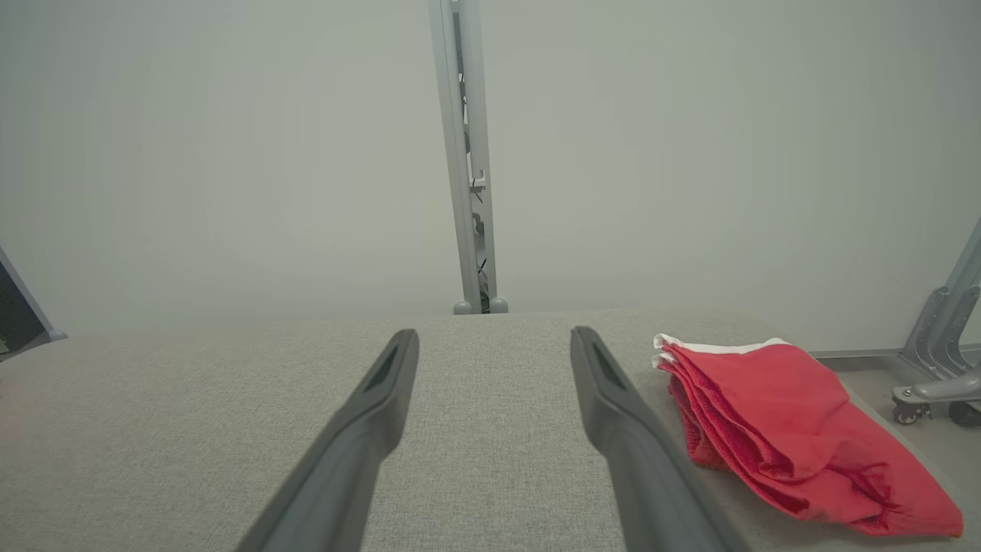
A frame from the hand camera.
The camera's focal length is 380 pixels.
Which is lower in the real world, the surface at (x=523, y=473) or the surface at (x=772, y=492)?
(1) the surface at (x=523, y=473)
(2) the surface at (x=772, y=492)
1
